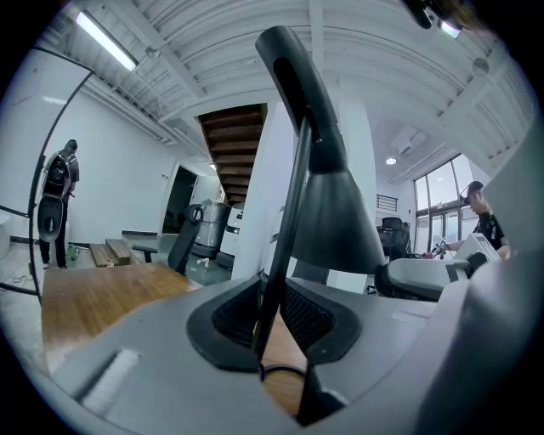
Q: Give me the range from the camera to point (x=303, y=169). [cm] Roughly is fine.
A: I'd say 10 cm.
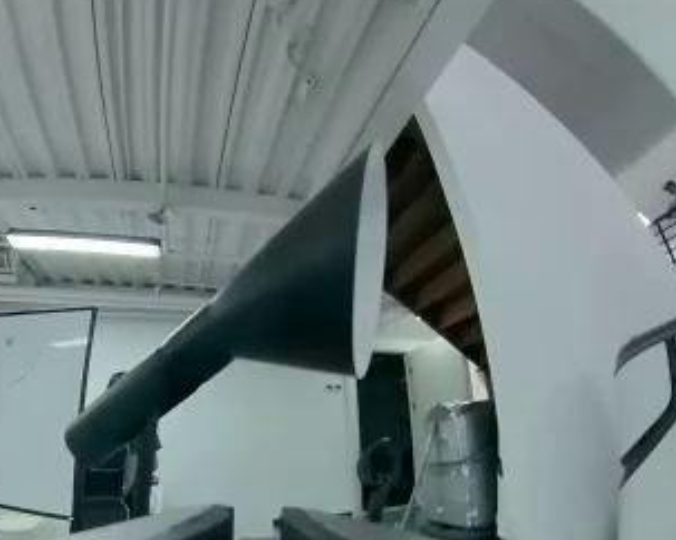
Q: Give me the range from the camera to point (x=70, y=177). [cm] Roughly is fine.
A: I'd say 201 cm.
